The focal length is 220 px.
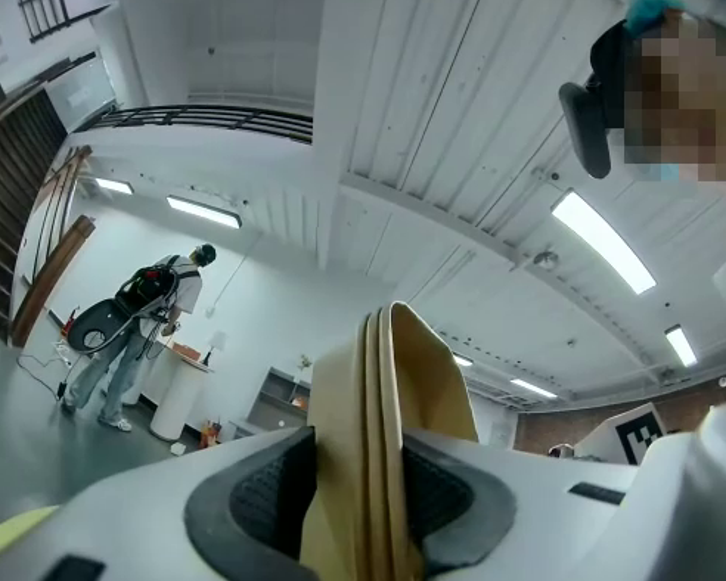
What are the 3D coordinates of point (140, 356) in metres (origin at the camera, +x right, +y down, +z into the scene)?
(-1.574, 0.415, 1.104)

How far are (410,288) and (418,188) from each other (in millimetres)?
1361

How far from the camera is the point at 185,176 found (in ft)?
6.95

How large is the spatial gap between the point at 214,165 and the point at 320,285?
5.552 ft

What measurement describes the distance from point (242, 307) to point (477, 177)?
97.36 inches

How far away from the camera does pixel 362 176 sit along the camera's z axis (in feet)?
5.76

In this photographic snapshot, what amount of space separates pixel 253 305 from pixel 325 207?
4.321 feet

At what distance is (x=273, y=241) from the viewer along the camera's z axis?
2.74 m

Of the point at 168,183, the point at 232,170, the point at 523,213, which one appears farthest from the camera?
the point at 168,183

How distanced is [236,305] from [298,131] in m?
2.03

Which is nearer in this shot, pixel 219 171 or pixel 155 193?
pixel 219 171

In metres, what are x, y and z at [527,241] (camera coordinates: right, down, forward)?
(1.386, -0.450, 1.676)

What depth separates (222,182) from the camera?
213.2 centimetres

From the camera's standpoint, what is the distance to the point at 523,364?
3.40 m

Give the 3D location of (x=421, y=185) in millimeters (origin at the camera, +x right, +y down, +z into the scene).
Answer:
(453, -824, 1665)

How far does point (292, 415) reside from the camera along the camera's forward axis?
1.83 metres

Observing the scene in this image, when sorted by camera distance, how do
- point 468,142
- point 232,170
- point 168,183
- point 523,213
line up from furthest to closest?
point 168,183, point 232,170, point 523,213, point 468,142

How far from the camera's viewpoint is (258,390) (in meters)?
1.86

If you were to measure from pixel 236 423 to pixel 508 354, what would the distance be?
3923mm

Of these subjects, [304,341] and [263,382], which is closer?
[263,382]

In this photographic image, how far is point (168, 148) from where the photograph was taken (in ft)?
5.52

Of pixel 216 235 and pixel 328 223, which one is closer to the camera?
pixel 328 223

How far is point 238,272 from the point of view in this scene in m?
2.43
